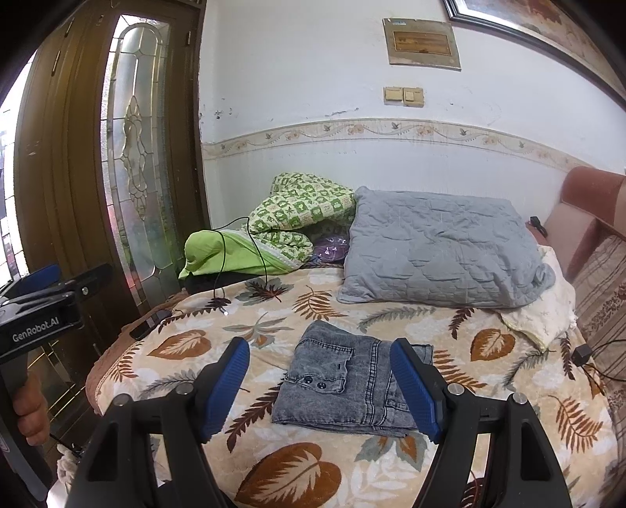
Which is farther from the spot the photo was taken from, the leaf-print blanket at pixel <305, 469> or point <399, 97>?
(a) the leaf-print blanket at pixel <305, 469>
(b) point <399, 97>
b
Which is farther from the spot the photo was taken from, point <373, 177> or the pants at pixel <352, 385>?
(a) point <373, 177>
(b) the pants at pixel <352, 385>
a
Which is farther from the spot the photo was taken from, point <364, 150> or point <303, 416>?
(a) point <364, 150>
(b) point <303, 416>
a
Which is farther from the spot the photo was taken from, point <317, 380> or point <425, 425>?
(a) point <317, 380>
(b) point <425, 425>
a
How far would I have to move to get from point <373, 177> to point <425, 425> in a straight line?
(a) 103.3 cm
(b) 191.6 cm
a
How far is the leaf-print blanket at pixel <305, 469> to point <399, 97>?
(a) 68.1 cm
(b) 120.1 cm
b
